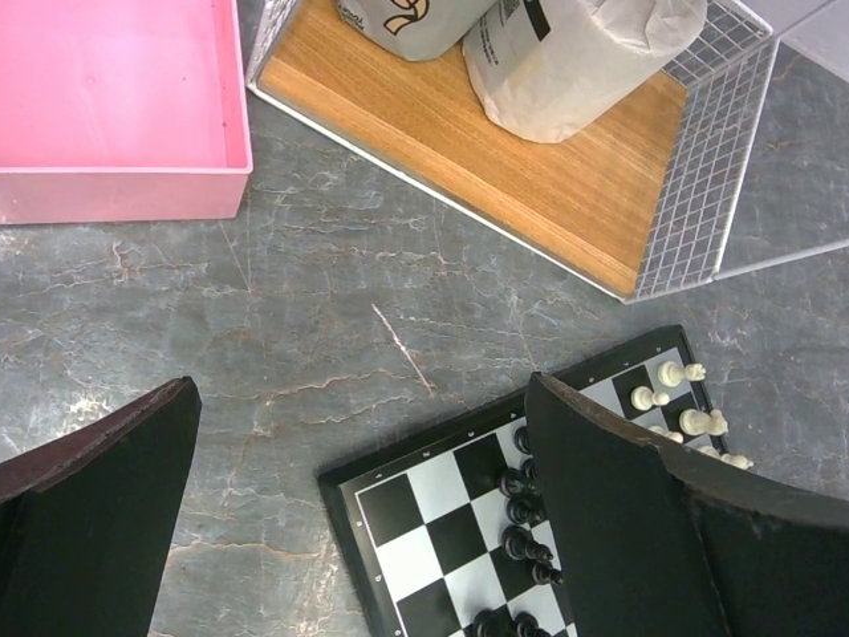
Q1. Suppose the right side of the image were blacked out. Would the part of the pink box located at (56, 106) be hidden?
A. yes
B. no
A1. B

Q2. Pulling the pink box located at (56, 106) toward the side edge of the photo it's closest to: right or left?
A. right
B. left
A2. B

